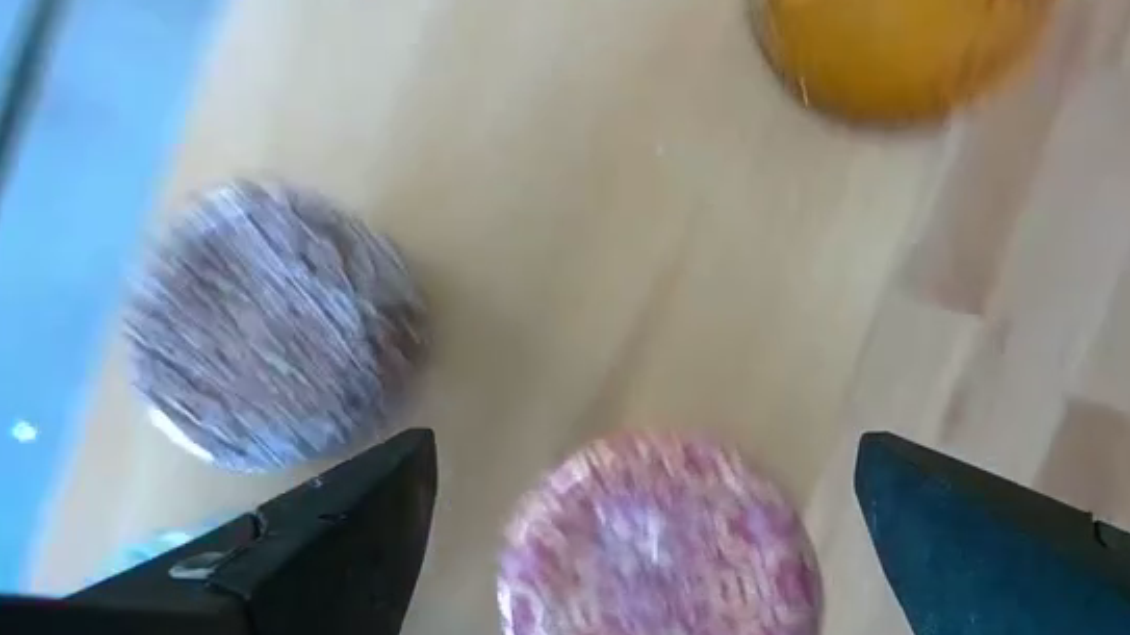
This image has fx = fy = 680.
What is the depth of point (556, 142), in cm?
16.7
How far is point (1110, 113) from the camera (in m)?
0.281
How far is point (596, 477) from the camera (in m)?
0.124
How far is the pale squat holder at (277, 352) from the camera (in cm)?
14.1
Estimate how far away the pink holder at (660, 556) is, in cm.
12.5
